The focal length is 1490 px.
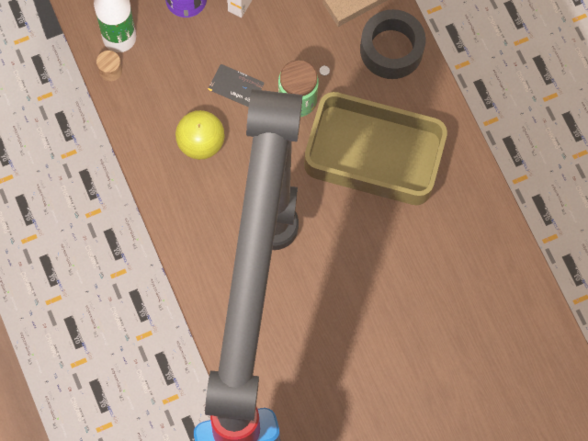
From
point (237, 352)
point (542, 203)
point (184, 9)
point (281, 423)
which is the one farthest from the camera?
point (542, 203)

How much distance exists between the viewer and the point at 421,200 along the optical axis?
2.535 m

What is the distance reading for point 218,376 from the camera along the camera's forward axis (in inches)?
80.28

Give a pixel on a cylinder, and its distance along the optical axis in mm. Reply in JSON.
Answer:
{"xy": [109, 65], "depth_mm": 2577}

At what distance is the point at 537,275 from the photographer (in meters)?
2.522

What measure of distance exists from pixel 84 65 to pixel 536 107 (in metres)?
1.205

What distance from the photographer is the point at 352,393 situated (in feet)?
8.058

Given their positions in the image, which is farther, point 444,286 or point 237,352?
point 444,286

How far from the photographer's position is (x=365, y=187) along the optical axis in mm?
2540

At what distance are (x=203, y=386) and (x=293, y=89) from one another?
0.919 metres

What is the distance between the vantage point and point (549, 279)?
2.520m

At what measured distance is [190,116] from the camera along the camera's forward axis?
8.275 ft

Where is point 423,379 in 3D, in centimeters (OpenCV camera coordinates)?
(21.4, 26.4, 246.5)

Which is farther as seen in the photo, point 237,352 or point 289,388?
point 289,388

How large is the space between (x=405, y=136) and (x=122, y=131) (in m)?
0.492

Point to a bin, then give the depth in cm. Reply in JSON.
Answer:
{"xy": [375, 148], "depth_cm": 258.2}

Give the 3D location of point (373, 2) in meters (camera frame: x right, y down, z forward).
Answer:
(0.141, -0.387, 2.641)

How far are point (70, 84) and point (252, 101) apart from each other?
1.528 metres

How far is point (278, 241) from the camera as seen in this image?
98.25 inches
